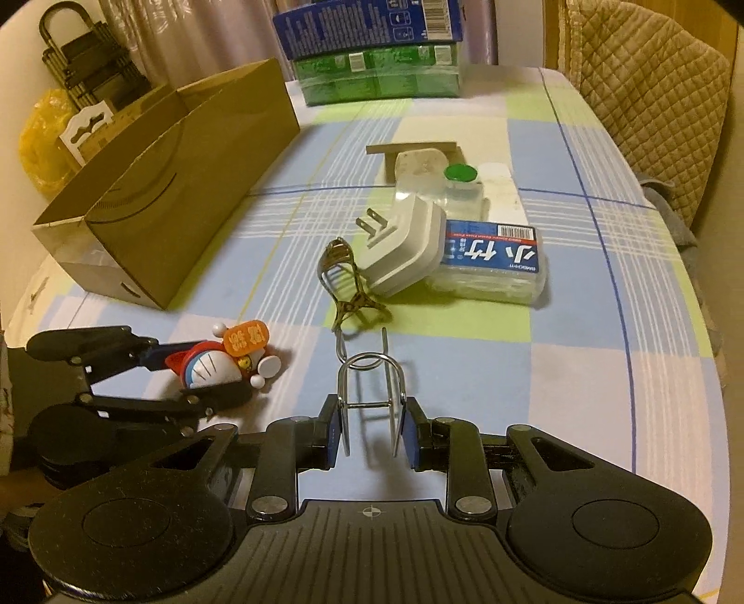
Horizontal move in the image needed to bring the blue label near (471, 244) to the cardboard box near (135, 219): left.
The side of the image the cardboard box near (135, 219) must move toward to reach the white plug adapter is the right.
